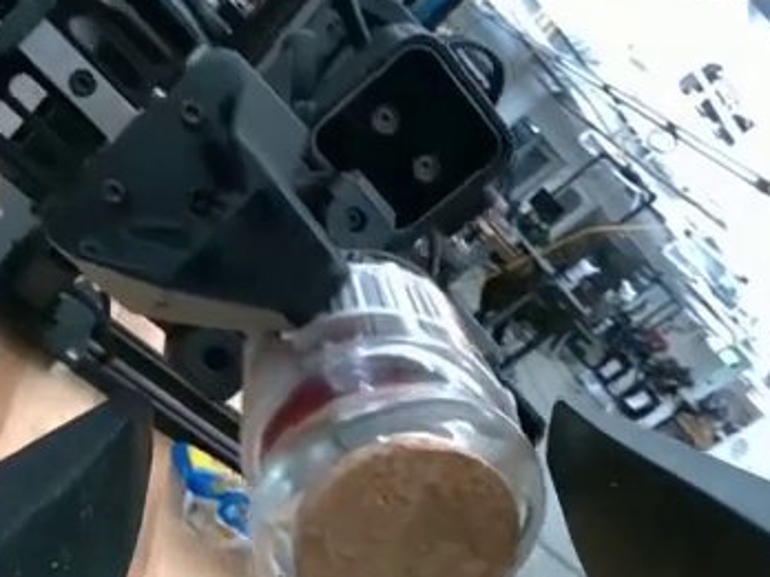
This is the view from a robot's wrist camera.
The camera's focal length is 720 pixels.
Measured from the fingertips in the gripper frame, the cork lid at pixel (419,529) lies 0.006 meters to the right, 0.003 meters down and 0.021 meters back.
